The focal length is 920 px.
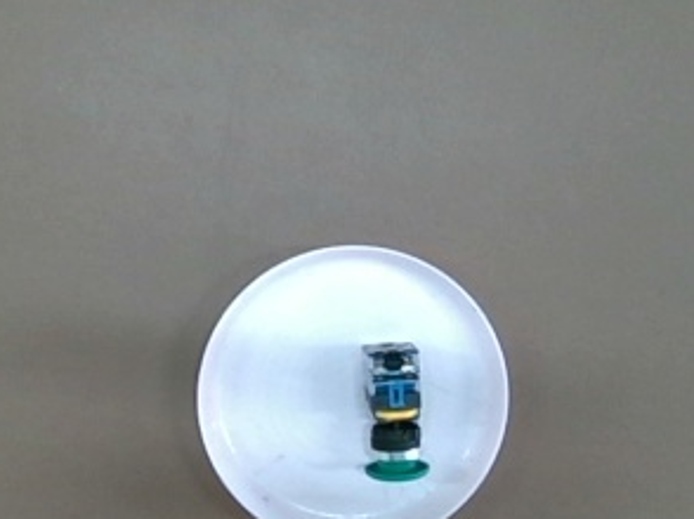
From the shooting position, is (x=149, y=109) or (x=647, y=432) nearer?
(x=149, y=109)

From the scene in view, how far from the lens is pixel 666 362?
1.888 feet

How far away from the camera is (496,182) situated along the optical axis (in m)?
0.561

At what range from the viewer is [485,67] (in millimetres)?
556

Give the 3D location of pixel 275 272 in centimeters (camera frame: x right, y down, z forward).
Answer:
(-4.3, 0.8, 53.5)

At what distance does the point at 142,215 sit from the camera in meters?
0.545

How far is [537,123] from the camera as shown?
56.1 centimetres

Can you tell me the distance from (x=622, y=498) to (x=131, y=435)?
307mm

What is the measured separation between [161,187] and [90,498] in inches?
7.87

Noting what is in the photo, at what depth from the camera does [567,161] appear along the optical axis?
56.3 cm

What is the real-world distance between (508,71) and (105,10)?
24.0 cm

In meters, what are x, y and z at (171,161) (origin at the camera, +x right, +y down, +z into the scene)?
(-0.106, -0.058, 0.544)

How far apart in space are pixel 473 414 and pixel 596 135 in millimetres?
179

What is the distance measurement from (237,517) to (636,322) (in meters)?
0.271

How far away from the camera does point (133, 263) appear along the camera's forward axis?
547mm

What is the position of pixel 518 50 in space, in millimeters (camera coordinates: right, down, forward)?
(98, -121, 557)

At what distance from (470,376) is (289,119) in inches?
7.31

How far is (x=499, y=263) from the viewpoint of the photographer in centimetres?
56.4

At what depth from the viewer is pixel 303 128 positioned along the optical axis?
0.550m

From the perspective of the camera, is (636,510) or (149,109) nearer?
(149,109)
